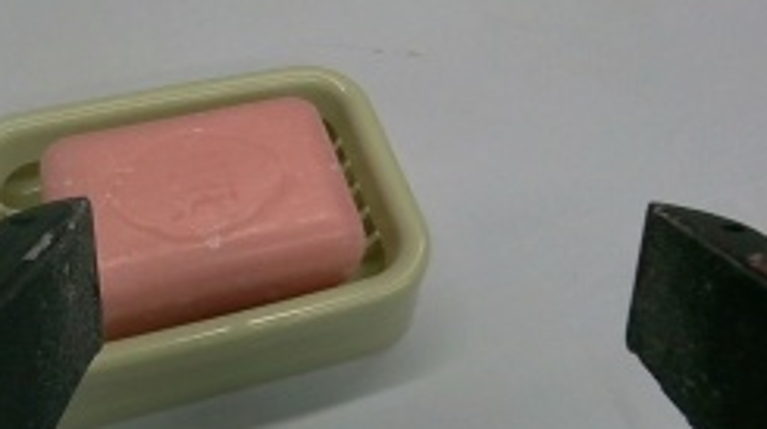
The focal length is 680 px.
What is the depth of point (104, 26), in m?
0.266
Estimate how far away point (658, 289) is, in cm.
9.0
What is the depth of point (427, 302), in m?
0.206
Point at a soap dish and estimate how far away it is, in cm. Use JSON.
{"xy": [164, 367], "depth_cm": 16.5}
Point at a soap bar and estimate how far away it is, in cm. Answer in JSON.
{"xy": [230, 233], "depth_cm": 16.5}
